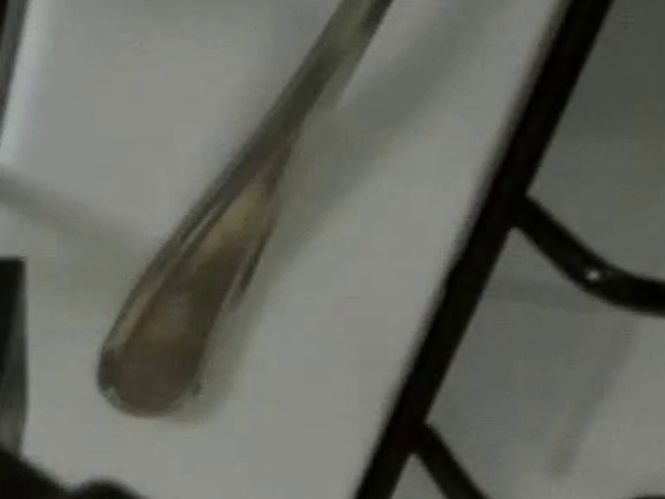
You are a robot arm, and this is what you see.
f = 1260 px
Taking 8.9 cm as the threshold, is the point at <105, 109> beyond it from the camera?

yes

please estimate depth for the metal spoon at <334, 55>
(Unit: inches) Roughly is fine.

9 in

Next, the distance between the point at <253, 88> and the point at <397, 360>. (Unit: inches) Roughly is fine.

3 in

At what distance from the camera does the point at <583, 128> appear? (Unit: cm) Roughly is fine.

28 cm

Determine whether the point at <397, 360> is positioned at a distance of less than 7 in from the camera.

no

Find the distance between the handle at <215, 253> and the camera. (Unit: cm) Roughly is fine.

23 cm

